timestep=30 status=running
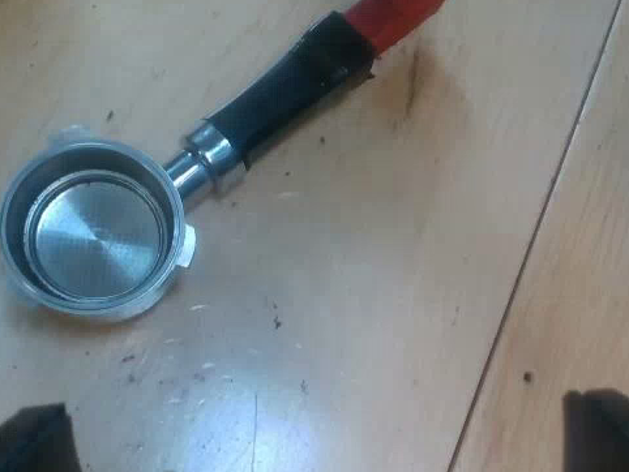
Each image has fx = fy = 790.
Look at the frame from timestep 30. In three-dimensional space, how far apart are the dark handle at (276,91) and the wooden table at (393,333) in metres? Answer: 0.104
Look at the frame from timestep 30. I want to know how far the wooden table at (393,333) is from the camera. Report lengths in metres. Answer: 0.305
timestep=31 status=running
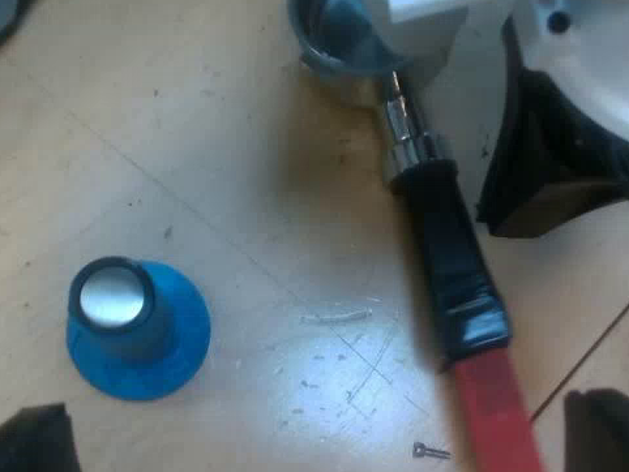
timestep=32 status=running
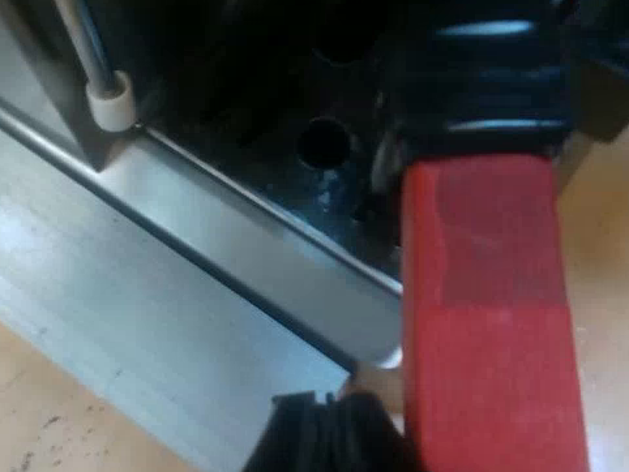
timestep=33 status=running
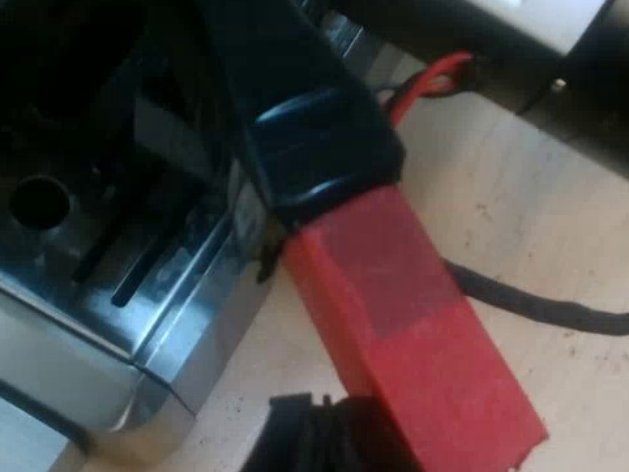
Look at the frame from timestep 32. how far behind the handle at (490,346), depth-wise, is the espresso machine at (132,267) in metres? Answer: 0.158
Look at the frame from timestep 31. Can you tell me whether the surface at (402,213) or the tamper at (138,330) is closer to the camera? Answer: tamper at (138,330)
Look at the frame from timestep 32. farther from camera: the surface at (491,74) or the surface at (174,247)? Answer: surface at (174,247)
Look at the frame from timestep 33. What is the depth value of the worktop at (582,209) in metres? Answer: 0.359
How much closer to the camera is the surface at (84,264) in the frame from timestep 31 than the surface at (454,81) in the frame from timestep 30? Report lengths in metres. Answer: 0.055
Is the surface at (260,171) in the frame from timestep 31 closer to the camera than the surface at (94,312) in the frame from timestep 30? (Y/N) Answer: N
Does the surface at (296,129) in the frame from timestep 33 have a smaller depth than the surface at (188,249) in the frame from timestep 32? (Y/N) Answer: Y
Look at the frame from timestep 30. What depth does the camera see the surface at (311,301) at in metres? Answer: 0.303
